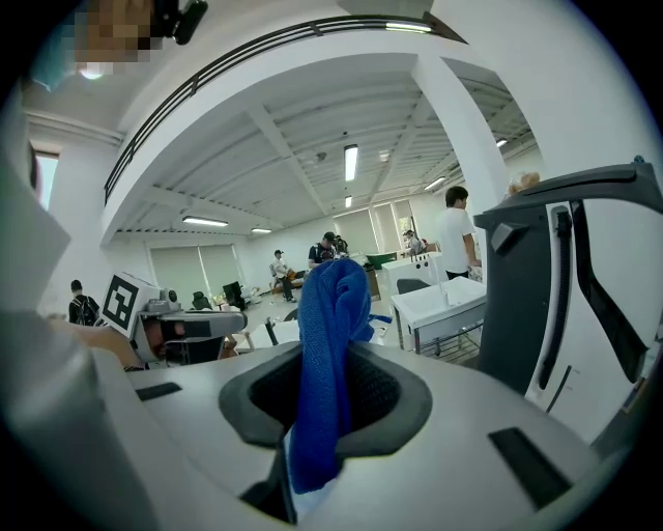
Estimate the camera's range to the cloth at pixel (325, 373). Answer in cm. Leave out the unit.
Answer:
7
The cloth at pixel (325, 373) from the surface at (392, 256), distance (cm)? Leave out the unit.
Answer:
559
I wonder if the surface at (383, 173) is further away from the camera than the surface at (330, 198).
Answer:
no
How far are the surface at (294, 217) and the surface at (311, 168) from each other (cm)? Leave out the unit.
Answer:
237
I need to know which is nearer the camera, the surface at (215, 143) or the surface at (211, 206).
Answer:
surface at (215, 143)
